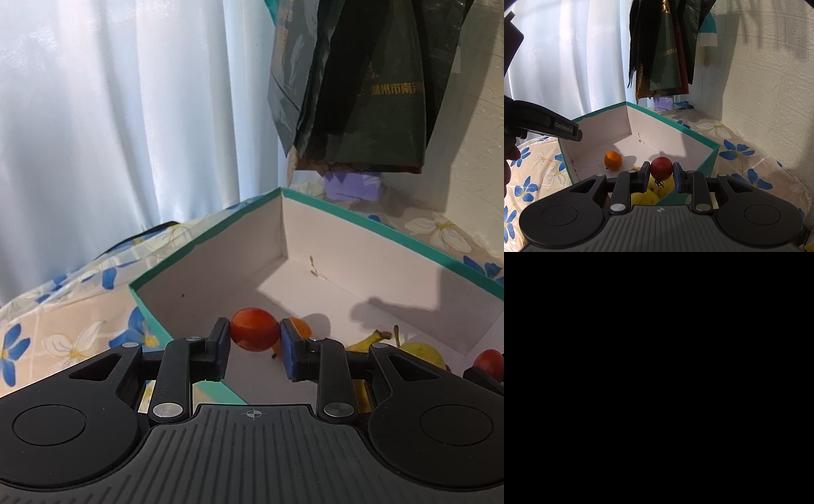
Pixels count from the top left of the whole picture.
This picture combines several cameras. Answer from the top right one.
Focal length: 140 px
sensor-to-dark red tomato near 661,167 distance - 13 cm
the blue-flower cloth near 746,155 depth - 33 cm
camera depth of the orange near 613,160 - 30 cm
